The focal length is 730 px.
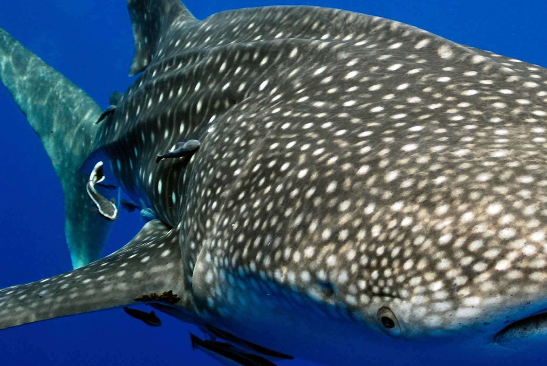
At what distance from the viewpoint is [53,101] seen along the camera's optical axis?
597cm

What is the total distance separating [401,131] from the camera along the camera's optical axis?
8.19 ft

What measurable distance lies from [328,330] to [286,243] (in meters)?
0.32

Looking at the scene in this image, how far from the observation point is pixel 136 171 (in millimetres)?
4583

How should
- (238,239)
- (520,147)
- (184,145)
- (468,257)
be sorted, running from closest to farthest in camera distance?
(468,257) → (520,147) → (238,239) → (184,145)

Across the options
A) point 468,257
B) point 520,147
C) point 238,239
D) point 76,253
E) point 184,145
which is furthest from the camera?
point 76,253

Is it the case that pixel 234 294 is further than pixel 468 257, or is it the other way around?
pixel 234 294

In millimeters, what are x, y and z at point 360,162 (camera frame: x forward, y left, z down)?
(2415, -286, -69)

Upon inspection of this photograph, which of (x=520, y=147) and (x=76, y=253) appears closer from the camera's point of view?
(x=520, y=147)

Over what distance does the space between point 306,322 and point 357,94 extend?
3.10 feet

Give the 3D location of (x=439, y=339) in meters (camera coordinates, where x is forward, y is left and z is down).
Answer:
(1.98, -0.45, 0.43)

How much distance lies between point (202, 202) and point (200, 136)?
2.12 feet

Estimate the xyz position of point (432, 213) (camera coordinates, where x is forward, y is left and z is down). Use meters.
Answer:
(2.04, -0.45, 0.09)

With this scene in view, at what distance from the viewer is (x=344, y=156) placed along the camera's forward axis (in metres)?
2.50

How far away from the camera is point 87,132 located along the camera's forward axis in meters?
5.62

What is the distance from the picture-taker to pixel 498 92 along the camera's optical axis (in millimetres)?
2596

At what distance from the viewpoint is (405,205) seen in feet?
6.97

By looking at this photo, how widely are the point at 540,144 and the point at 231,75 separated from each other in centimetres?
201

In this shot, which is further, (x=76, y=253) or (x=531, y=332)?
(x=76, y=253)

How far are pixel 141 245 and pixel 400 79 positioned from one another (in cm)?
153

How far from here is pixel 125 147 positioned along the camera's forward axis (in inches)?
187

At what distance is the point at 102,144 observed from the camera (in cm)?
515

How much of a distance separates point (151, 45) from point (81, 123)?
80 cm
